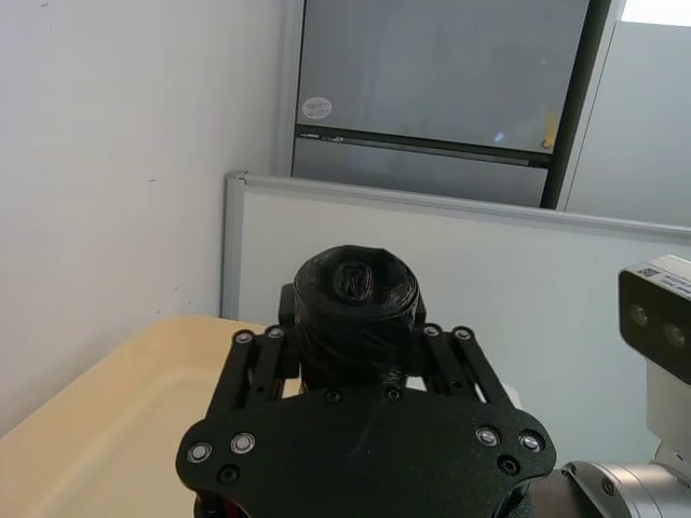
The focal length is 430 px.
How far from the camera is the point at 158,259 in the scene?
1.878 feet

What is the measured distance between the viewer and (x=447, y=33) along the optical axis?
86.7cm

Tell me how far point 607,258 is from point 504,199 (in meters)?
0.277

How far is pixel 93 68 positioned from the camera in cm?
40.7

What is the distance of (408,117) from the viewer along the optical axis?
0.915 m

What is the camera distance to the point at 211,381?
0.517 m

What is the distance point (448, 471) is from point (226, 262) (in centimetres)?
72.4

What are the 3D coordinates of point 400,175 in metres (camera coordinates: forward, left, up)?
(0.948, -0.119, 0.197)

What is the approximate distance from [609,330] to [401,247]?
0.394 metres

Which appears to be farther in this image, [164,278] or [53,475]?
[164,278]

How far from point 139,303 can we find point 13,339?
0.182 metres

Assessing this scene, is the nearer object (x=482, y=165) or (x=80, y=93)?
(x=80, y=93)

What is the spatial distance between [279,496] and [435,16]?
970mm

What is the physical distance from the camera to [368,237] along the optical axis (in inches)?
29.34

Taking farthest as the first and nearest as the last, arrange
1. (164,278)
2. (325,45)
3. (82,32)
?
(325,45) → (164,278) → (82,32)

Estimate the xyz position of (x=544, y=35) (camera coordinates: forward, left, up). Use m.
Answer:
(0.844, -0.397, 0.459)

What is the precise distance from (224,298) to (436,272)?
1.299 feet

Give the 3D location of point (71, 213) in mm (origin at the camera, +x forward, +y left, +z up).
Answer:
(410, 266, 49)

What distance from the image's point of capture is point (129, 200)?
491 mm

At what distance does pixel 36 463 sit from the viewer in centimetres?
32.9

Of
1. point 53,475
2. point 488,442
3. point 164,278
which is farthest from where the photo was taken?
point 164,278

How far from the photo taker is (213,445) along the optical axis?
0.106 m
